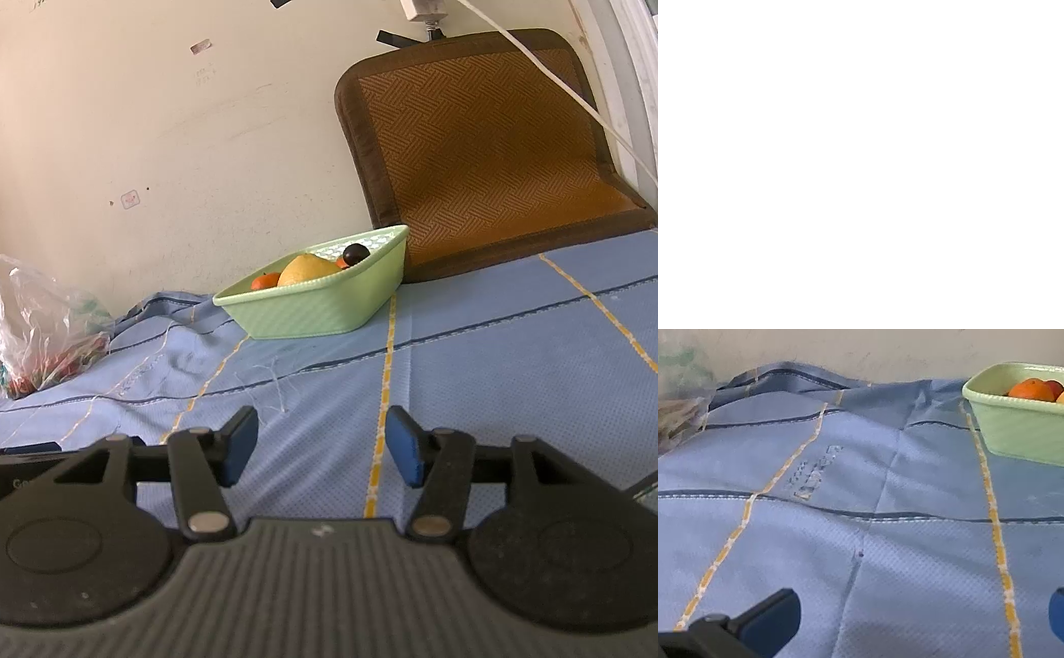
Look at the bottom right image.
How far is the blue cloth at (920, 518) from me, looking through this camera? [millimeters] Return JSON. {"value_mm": 232}
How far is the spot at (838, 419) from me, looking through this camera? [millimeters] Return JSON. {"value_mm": 377}
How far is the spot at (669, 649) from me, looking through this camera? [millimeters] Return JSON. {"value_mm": 85}
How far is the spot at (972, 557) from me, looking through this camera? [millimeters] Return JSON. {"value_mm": 196}
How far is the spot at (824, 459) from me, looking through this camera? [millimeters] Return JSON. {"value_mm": 316}
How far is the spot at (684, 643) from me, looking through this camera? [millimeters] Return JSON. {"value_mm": 87}
